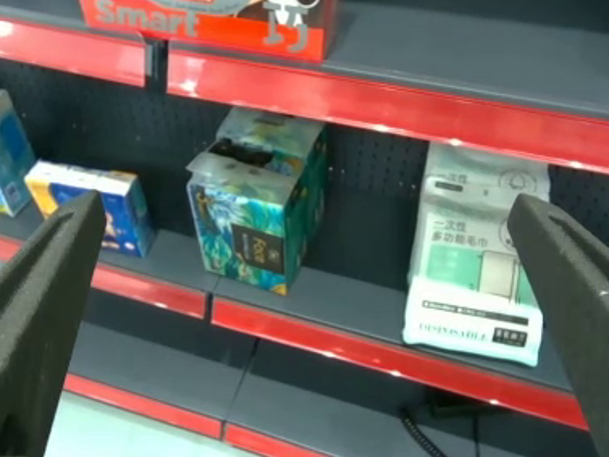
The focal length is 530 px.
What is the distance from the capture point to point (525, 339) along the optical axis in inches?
27.10

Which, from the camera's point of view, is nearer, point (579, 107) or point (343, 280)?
point (579, 107)

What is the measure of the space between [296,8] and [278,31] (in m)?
0.025

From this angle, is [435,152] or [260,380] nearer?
[435,152]

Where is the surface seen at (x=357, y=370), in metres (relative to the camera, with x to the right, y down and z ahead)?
(0.103, 0.278, 1.036)

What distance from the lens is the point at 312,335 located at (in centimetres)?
71.2

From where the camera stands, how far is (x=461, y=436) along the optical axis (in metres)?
0.971

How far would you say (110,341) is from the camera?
1.019 m

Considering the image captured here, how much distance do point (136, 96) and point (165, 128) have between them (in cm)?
6.9

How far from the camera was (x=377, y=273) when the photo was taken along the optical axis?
0.781 meters

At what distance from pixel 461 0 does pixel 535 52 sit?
4.32 inches

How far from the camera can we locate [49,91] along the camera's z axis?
2.917 feet

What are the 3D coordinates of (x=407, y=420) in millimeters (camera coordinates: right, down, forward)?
(188, 351, 971)

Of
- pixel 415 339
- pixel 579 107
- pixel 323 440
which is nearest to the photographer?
pixel 579 107

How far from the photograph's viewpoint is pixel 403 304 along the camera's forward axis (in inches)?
29.44

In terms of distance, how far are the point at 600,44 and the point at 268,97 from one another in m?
0.304

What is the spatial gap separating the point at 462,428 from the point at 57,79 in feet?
3.106

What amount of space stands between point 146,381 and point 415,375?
1.720 feet

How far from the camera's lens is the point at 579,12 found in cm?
53.1

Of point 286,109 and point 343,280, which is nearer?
point 286,109

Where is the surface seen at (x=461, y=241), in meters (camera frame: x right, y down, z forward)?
(0.207, 0.017, 0.712)

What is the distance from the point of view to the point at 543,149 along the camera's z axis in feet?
1.418

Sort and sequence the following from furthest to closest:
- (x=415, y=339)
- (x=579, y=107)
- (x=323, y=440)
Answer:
1. (x=323, y=440)
2. (x=415, y=339)
3. (x=579, y=107)
